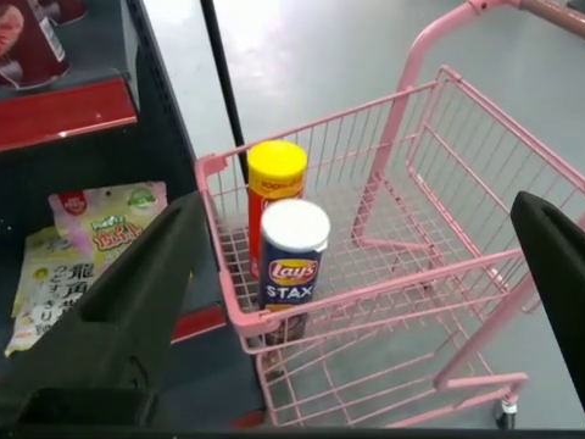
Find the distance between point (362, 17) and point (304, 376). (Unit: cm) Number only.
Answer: 257.8
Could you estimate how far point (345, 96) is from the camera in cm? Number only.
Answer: 219.2
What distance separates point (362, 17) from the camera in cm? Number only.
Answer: 279.2
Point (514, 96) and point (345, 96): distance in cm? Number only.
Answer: 94.8
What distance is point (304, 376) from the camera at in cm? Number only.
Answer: 106.9
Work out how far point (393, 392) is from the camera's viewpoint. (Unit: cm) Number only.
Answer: 103.3
